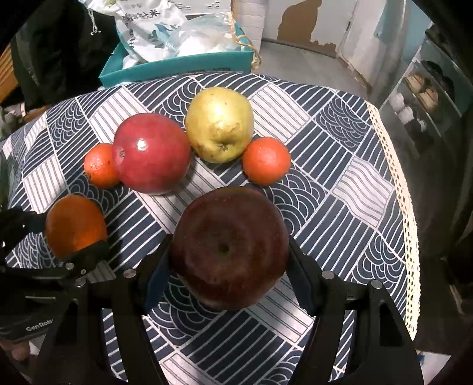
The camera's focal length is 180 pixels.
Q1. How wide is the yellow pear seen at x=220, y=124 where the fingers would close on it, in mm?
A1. 59

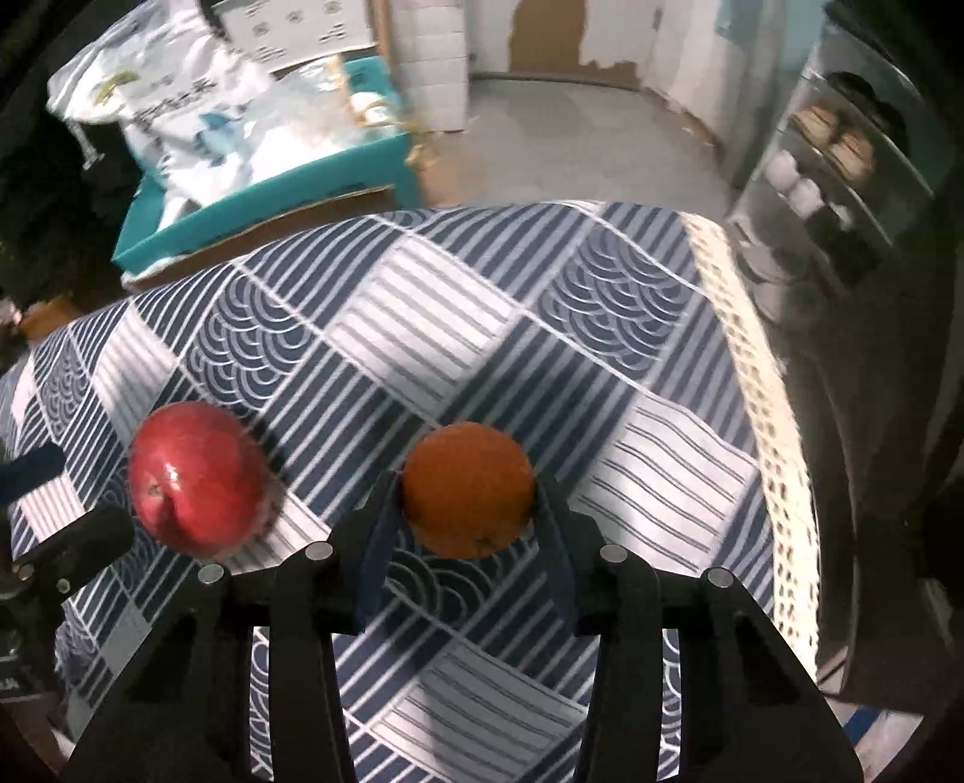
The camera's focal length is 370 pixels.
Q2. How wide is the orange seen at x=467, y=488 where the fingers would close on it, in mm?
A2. 40

